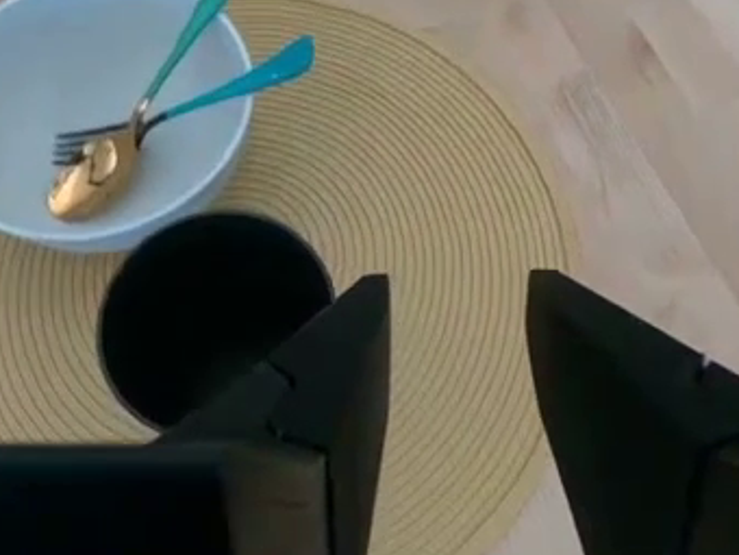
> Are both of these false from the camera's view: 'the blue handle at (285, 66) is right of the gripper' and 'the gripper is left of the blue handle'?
Yes
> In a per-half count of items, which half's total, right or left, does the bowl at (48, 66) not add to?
Right
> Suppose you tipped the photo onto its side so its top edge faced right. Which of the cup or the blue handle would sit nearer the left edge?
The cup
